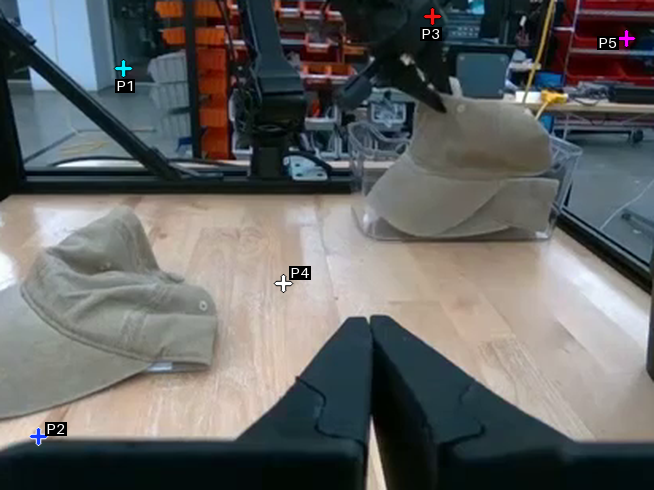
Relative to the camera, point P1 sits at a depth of 459.0 cm.
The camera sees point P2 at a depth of 29.7 cm.
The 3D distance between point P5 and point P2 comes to 419.3 cm.
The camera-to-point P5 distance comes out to 352.7 cm.
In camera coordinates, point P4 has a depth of 48.7 cm.
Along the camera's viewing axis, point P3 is 48.7 cm out.
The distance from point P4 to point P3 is 28.7 cm.
